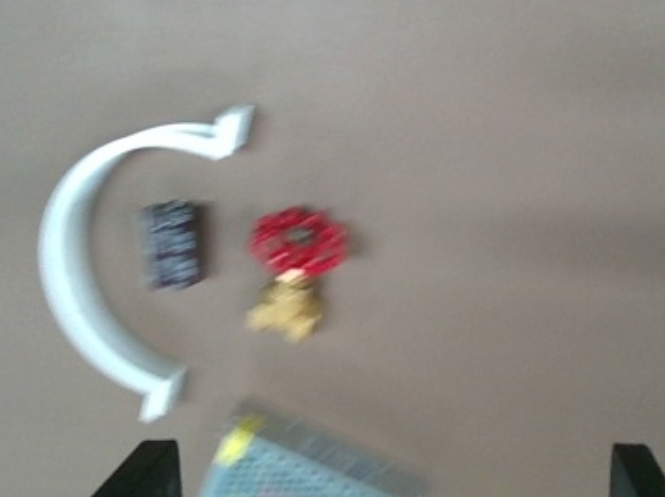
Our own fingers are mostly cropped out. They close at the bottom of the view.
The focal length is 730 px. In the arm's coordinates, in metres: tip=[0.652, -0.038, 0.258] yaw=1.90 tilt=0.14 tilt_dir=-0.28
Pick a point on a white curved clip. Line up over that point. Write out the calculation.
White curved clip: at (66, 253)
Spot straight below the gripper: (458, 223)
Gap right in the image ≈ -0.233 m
Gap up in the image ≈ -0.015 m
Image right, in the arm's axes = (cos(yaw), sin(yaw)) = (cos(1.90), sin(1.90)) = (-0.323, 0.946)
Image up, in the arm's axes = (-sin(yaw), cos(yaw)) = (-0.946, -0.323)
Move = gap right × image right + gap up × image up = -0.233 × (-0.323, 0.946) + (-0.015) × (-0.946, -0.323) = (0.089, -0.216) m
Goal = tip + move = (0.652, -0.038) + (0.089, -0.216) = (0.741, -0.254) m
Length of the move = √(0.089² + (-0.216)²) = 0.234 m
Lined up to begin with (within 0.02 m)? 0.234 ≥ 0.02, so no
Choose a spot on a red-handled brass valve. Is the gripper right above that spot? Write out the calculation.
Red-handled brass valve: at (296, 258)
Spot straight below the gripper: (458, 223)
Gap right in the image ≈ -0.084 m
Gap up in the image ≈ -0.009 m
Image right, in the arm's axes = (cos(yaw), sin(yaw)) = (cos(1.90), sin(1.90)) = (-0.323, 0.946)
Image up, in the arm's axes = (-sin(yaw), cos(yaw)) = (-0.946, -0.323)
Move = gap right × image right + gap up × image up = -0.084 × (-0.323, 0.946) + (-0.009) × (-0.946, -0.323) = (0.036, -0.077) m
Goal = tip + move = (0.652, -0.038) + (0.036, -0.077) = (0.688, -0.115) m
Length of the move = √(0.036² + (-0.077)²) = 0.085 m
Lined up (within 0.02 m)? 0.085 ≥ 0.02, so no
